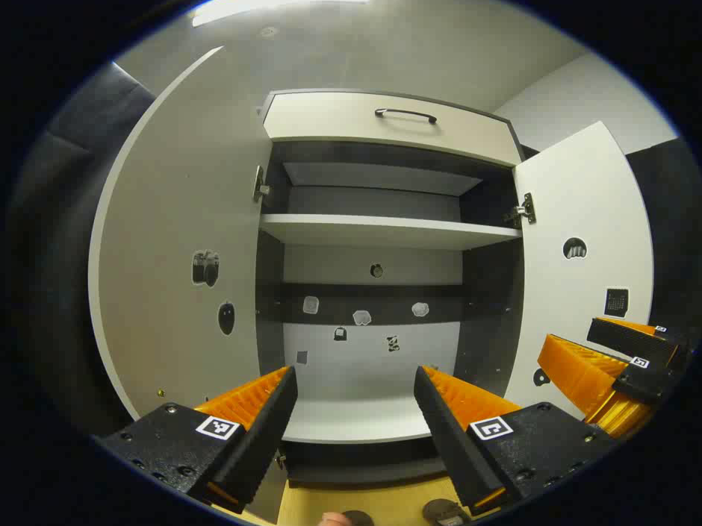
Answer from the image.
From the viewpoint of this photo, the surface at column 438, row 259 is 60.5 centimeters away.
The image puts the surface at column 308, row 221 at a depth of 34.9 centimeters.
The depth of the surface at column 352, row 252 is 59.8 centimeters.
From the lens, the surface at column 199, row 207 is about 17.1 centimeters away.
The surface at column 256, row 286 is at a depth of 36.4 centimeters.
